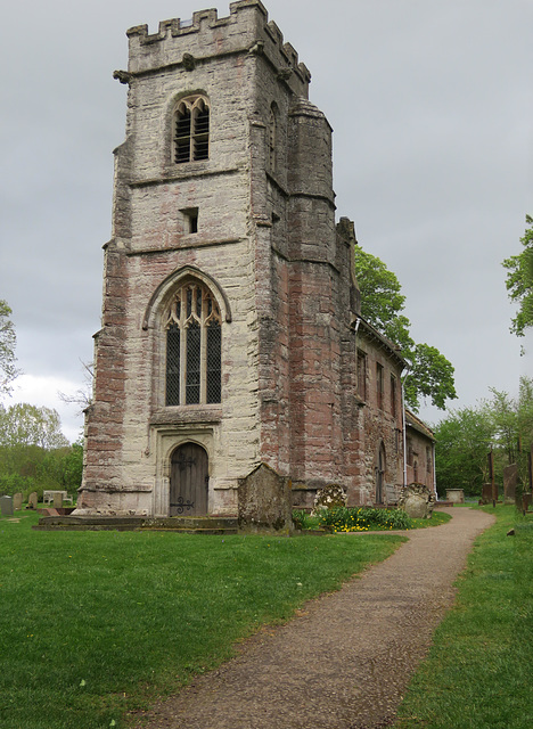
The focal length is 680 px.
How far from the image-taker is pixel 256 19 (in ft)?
75.3

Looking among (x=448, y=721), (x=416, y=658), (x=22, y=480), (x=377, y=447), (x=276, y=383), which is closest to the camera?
(x=448, y=721)

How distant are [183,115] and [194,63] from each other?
5.75 feet

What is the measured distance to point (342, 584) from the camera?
936 centimetres

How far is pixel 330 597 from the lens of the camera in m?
8.59

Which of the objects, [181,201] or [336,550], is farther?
[181,201]

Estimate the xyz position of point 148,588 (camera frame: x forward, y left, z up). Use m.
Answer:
(8.32, 1.44, -2.73)

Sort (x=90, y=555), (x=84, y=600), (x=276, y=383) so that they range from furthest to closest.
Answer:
(x=276, y=383) → (x=90, y=555) → (x=84, y=600)

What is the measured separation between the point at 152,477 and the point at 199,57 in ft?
47.1

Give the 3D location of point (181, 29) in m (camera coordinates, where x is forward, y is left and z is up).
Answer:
(23.89, 2.97, 11.76)

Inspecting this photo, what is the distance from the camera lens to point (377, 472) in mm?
28250

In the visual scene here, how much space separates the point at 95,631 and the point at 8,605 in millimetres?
1346

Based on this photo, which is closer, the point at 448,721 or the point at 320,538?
the point at 448,721

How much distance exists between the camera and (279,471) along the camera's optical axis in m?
19.9

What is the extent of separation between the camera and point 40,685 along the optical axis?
5148mm

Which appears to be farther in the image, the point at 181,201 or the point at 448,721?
the point at 181,201

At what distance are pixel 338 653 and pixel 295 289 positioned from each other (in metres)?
17.4

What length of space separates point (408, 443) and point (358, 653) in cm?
3072

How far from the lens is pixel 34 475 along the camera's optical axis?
5303cm

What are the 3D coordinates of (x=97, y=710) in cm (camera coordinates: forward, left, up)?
(480, 119, -244)

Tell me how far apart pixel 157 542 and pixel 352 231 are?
17.3 meters

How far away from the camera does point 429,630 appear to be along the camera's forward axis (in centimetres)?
678

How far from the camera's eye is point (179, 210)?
2259 centimetres
